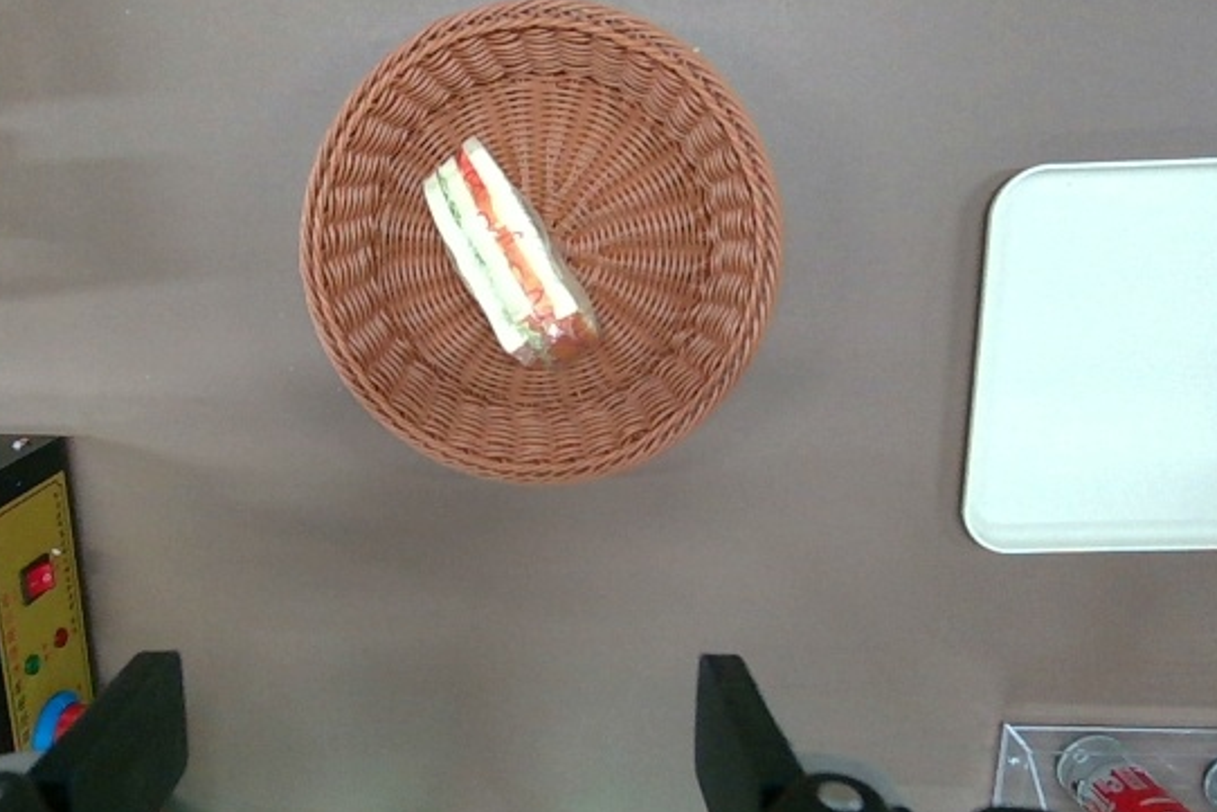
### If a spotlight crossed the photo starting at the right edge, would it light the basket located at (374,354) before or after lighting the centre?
After.

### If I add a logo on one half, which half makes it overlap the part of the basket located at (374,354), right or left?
Left.

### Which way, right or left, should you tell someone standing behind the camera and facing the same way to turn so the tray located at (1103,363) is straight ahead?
Right.

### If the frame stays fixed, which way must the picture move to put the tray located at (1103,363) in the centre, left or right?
Left.

